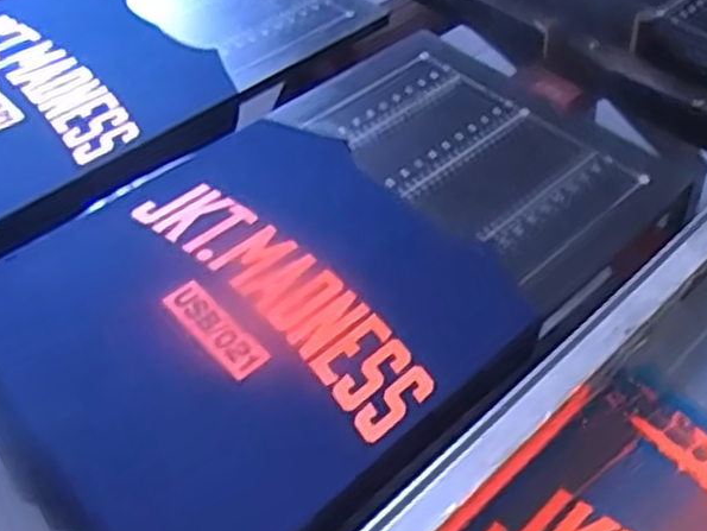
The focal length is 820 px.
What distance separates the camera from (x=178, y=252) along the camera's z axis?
0.795m

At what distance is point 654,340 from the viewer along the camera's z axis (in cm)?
66.8

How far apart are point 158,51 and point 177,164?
0.734 feet

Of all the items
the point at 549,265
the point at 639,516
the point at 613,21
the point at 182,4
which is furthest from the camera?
the point at 182,4

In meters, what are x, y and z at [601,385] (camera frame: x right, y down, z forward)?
(0.197, 0.095, 0.646)

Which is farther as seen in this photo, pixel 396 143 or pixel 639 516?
pixel 396 143

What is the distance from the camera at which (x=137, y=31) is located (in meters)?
1.034

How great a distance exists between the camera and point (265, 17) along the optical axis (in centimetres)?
102.6

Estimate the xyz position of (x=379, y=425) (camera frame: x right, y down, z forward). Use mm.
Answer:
(22, 122, 651)

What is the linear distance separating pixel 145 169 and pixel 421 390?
1.322 ft

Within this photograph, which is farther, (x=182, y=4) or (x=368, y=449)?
(x=182, y=4)

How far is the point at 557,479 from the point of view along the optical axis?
604 mm

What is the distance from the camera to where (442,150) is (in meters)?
0.849

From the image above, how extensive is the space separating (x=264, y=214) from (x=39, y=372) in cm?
23.5

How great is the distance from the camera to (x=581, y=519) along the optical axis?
0.585m

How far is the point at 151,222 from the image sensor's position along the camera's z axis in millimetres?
815

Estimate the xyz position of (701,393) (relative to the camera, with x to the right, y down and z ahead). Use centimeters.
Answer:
(27.5, 10.2, 63.6)

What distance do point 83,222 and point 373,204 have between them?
275 mm

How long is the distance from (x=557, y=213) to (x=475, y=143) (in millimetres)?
127

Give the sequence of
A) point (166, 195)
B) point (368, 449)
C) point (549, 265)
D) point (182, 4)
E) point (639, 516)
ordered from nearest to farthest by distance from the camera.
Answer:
point (639, 516)
point (368, 449)
point (549, 265)
point (166, 195)
point (182, 4)

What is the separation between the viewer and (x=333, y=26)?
100.7 cm

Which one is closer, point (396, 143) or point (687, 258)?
point (687, 258)

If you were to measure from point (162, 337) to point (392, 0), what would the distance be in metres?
0.700
